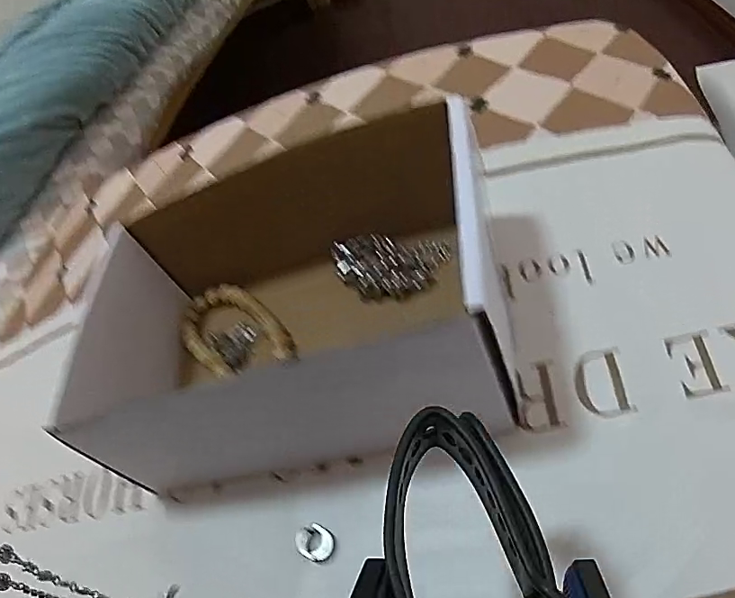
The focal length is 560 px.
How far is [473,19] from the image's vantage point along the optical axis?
1.473 meters

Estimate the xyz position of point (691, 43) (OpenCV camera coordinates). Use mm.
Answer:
(728, -682, 1099)

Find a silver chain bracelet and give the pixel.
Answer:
[61, 586]

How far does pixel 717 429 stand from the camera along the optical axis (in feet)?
0.536

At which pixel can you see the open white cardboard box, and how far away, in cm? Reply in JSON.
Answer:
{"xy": [268, 397], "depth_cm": 17.5}

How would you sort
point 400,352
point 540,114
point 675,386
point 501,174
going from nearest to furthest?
1. point 400,352
2. point 675,386
3. point 501,174
4. point 540,114

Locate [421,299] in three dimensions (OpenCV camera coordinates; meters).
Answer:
(0.024, 0.000, 0.248)

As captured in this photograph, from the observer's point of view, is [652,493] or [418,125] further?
[418,125]

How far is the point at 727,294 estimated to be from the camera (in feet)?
0.638

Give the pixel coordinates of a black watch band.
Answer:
(475, 505)

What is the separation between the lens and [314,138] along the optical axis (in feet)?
0.785

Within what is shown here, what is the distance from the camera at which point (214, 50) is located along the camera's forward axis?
1016mm

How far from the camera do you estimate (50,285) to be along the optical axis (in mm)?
436

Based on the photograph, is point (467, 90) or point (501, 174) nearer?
point (501, 174)

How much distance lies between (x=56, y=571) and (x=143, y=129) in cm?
61.1

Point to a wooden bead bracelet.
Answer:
[237, 334]

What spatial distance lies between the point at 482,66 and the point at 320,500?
31.1 cm

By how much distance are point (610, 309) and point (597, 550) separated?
3.91 inches

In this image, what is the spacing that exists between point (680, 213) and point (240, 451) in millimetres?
220

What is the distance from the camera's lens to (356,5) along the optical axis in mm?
1884

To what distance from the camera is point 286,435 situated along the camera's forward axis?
0.197 m
